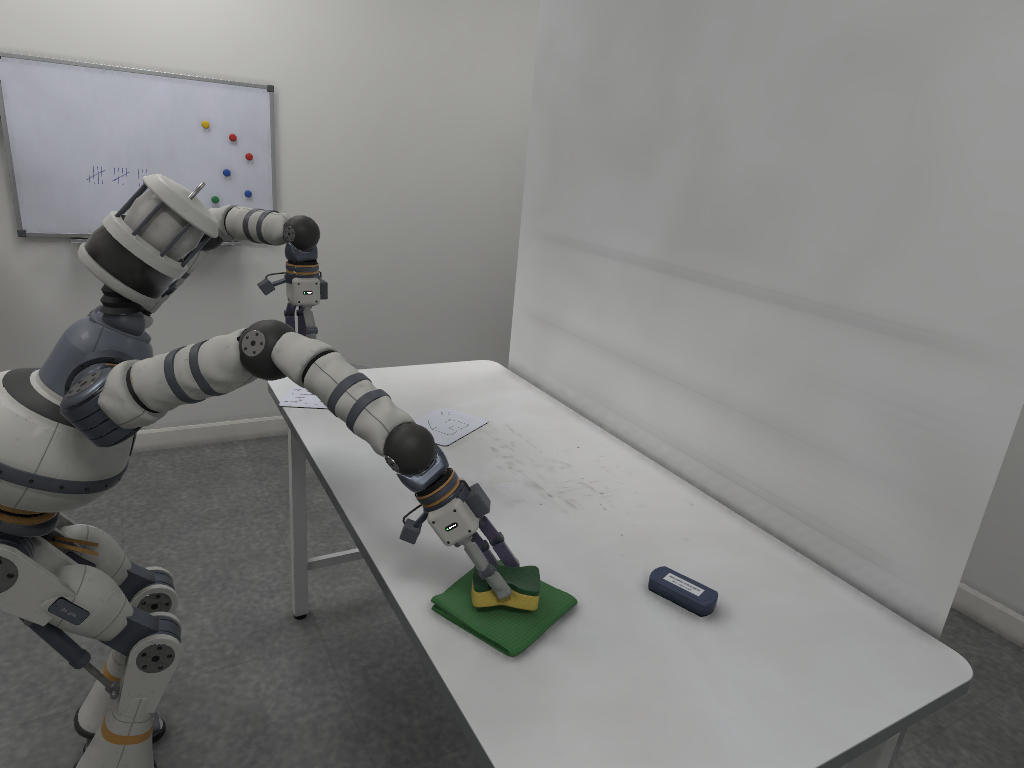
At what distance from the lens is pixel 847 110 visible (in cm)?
103.9

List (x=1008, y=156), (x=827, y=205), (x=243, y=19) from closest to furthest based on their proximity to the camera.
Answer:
1. (x=1008, y=156)
2. (x=827, y=205)
3. (x=243, y=19)

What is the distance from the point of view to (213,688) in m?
1.728

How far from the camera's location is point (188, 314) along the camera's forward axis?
2.863 m

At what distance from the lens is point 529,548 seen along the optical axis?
44.16 inches

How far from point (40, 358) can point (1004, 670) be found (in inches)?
141.88

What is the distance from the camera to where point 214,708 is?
1668 millimetres

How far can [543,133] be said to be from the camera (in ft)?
5.852

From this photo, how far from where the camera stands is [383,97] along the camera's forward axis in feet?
9.735

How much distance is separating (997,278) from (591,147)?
961mm

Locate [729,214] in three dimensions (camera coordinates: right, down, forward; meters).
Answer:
(0.413, -0.322, 1.260)

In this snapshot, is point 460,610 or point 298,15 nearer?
point 460,610

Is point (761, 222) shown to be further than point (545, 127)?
No

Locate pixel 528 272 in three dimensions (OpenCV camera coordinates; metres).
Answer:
(0.048, -0.322, 1.913)

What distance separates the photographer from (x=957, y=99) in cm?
90.3

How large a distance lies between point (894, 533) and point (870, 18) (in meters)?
0.785

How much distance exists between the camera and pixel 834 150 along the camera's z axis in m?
1.064

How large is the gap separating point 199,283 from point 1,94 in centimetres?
90.2

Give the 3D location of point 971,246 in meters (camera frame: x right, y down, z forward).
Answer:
(0.626, -0.187, 0.903)

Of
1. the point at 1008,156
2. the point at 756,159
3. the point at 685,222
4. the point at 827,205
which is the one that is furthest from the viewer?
the point at 685,222

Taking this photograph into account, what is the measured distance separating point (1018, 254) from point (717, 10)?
27.98 inches

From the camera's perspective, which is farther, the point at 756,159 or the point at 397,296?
the point at 397,296

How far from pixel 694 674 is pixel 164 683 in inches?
41.81
